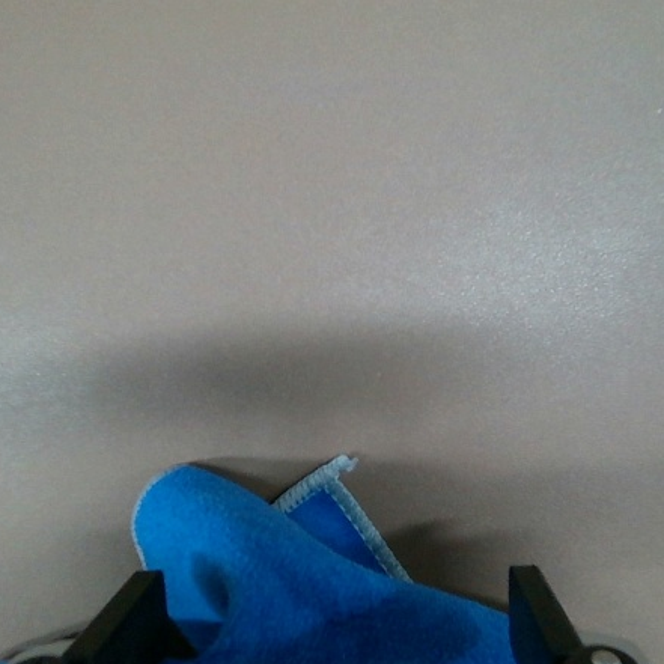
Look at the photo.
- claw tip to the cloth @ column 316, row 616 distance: 0.5 in
